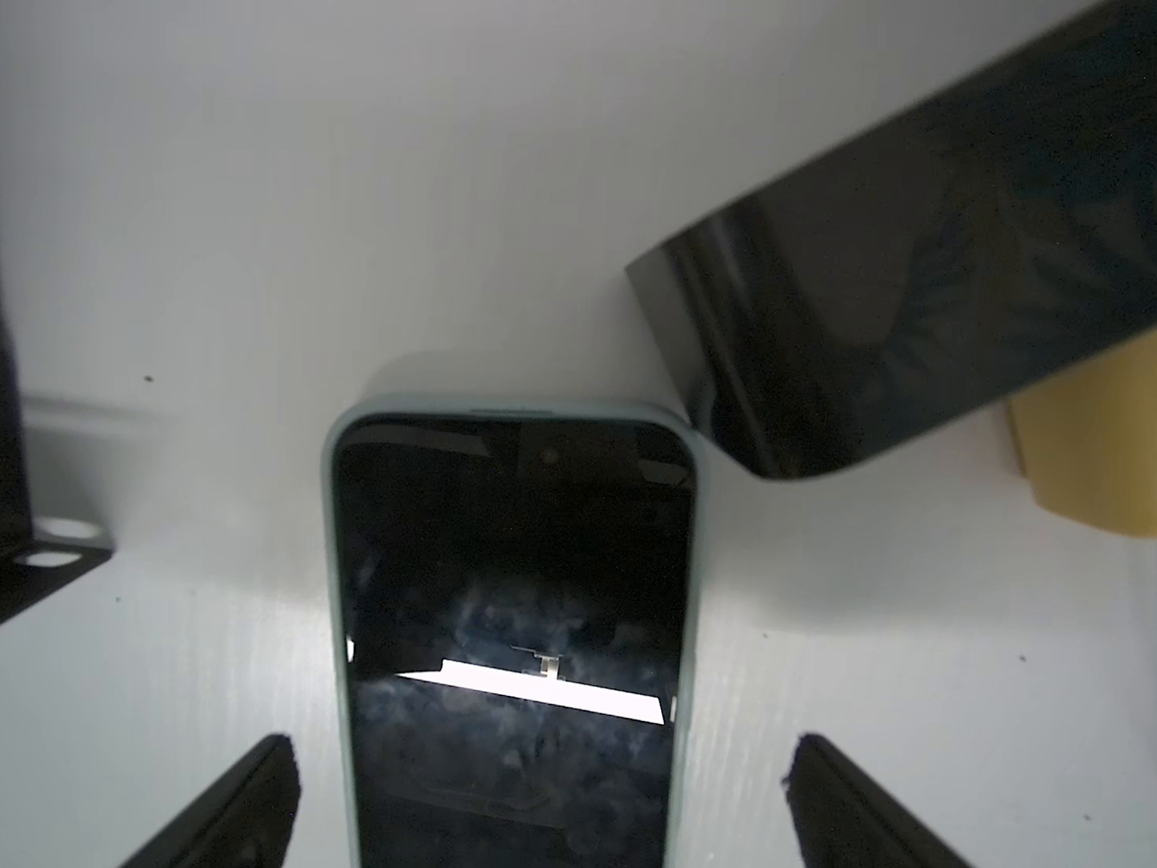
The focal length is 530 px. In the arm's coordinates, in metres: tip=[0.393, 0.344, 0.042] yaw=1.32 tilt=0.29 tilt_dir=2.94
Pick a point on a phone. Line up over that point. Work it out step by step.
Phone: at (516, 618)
Where the gripper would land: (544, 708)
Error right in the image ≈ -0.006 m
Error up in the image ≈ 0.019 m
Image right, in the arm's axes = (cos(yaw), sin(yaw)) = (cos(1.32), sin(1.32)) = (0.248, 0.969)
Image up, in the arm's axes = (-sin(yaw), cos(yaw)) = (-0.969, 0.248)
Move = error right × image right + error up × image up = -0.006 × (0.248, 0.969) + 0.019 × (-0.969, 0.248) = (-0.020, -0.001) m
Goal = tip + move = (0.393, 0.344) + (-0.020, -0.001) = (0.373, 0.343) m
Distance to move = √((-0.020)² + (-0.001)²) = 0.02002 m
Lined up before the move (within 0.02 m)? 0.02002 ≥ 0.02, so no
